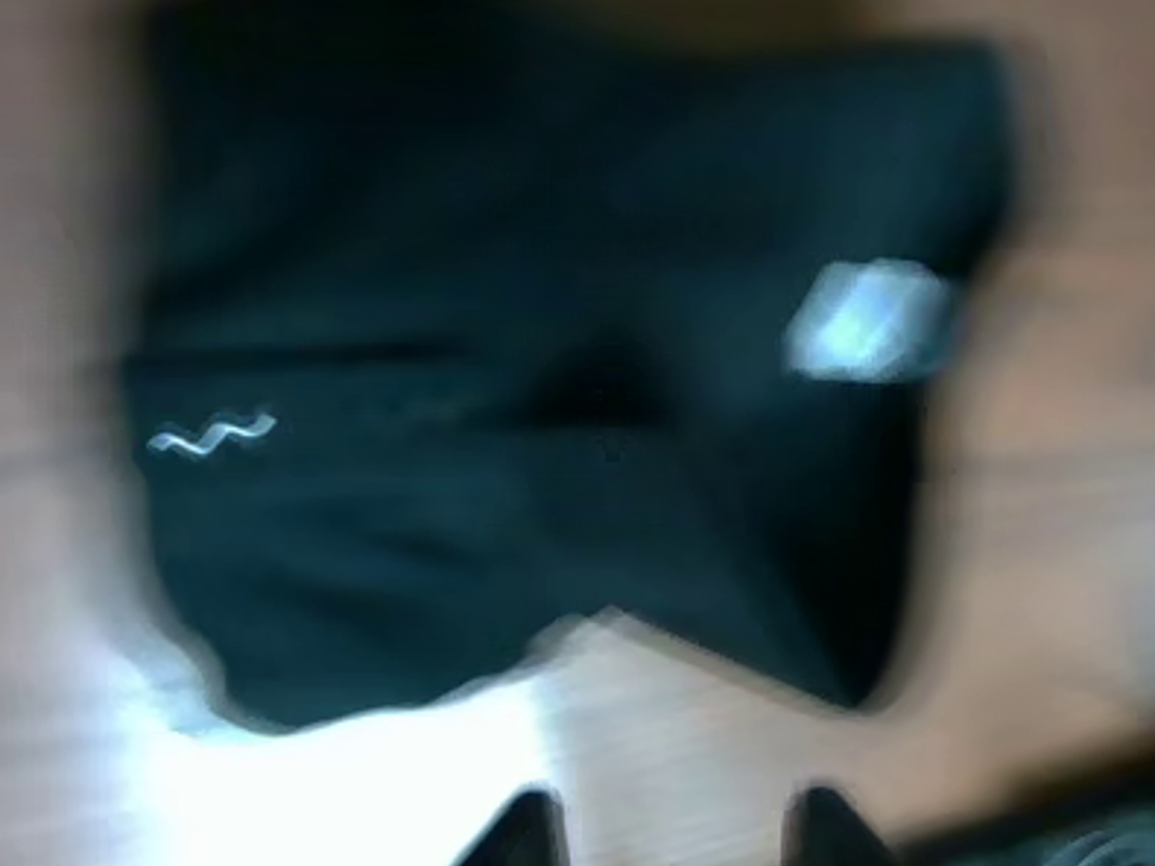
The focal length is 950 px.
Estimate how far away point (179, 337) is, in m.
0.245
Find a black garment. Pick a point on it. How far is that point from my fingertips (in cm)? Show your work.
Where the fingertips would meet: at (667, 832), depth ≈ 9.5 cm
Black garment: at (504, 217), depth ≈ 26.8 cm
Forward = object depth - fingertip depth = 26.8 - 9.5 = 17.3 cm
Right of the fingertips ≈ -4.8 cm
Down from the fingertips ≈ -11.2 cm
Total distance = √(forward² + right² + down²) = √(17.3² + (-4.8)² + (-11.2)²) = 21.2 cm
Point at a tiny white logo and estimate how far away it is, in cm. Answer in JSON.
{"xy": [223, 431], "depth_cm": 25.3}
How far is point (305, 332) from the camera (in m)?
0.255
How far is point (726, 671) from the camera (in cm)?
32.7
